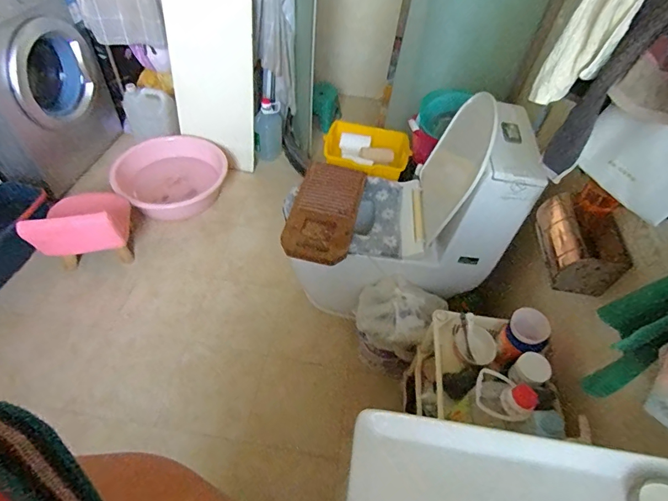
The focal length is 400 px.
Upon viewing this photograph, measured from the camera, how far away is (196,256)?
1.708 meters

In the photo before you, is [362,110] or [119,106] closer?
[119,106]

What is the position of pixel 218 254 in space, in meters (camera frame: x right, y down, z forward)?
(-0.497, 0.019, 1.715)

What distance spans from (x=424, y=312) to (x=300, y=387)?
0.534 metres

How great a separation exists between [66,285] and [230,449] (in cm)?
86.5

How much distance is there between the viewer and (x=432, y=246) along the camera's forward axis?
1232 mm

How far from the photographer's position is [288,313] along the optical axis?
5.133 ft

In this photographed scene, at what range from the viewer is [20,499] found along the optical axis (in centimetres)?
17.1

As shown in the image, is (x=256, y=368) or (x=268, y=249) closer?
(x=256, y=368)

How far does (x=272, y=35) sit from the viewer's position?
174.3cm

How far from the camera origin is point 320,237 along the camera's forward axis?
1.226 m

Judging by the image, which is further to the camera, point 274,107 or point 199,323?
point 274,107

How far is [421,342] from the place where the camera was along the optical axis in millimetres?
1177

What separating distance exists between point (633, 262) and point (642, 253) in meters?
0.022

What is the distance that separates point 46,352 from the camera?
1.357m

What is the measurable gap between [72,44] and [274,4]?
0.853 metres

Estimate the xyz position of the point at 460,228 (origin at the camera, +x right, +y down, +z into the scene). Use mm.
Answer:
(355, -61, 1132)

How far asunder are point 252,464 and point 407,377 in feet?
1.828

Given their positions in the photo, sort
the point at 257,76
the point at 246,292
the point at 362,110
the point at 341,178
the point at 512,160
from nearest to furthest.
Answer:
the point at 512,160 < the point at 341,178 < the point at 246,292 < the point at 257,76 < the point at 362,110

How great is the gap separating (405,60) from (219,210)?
1036 mm

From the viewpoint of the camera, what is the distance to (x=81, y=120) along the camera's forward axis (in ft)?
6.107

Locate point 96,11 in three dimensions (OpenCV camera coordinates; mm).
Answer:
(-989, -994, 1662)

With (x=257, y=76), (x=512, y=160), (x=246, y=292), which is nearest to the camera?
(x=512, y=160)
